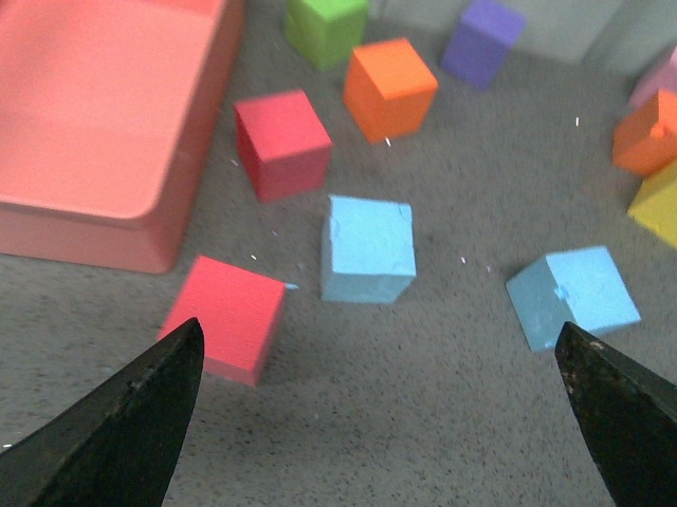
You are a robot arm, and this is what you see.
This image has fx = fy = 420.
Q: If someone pokes the right side of the block seen at x=574, y=285 from the camera's perspective, does it slide closer or farther with respect to the green cube seen at x=323, y=29?
A: closer
Q: To move the block seen at x=574, y=285 onto the spot of the green cube seen at x=323, y=29 by the shortest path, which way does it go in the image, right or left?
A: left
Q: Cropping slivers off the image's lower edge, which object is lost sooner, the green cube seen at x=323, y=29 or the block seen at x=574, y=285?
A: the block
